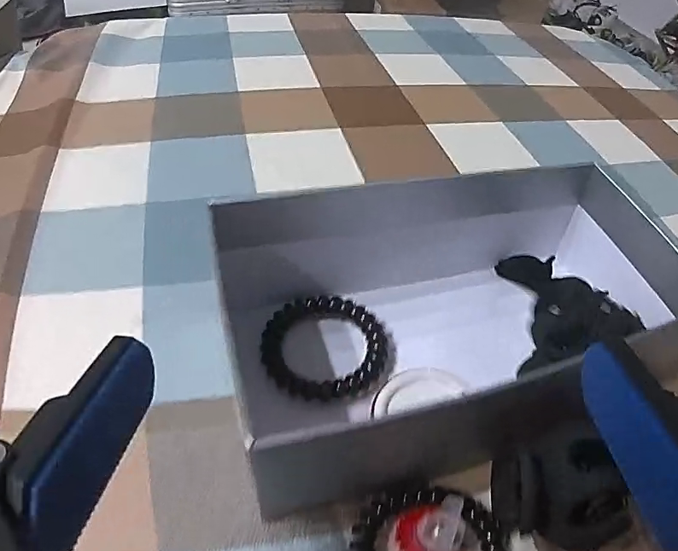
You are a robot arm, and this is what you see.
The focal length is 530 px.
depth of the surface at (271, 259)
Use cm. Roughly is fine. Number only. 21
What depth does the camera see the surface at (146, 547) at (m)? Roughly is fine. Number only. 0.16
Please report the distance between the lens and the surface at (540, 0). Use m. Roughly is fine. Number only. 2.09
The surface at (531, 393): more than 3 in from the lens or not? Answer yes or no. yes
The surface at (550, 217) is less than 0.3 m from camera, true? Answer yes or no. yes
